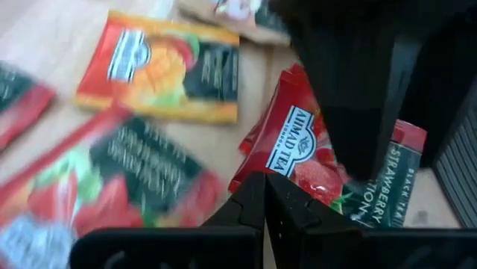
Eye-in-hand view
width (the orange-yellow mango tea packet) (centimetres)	6.7
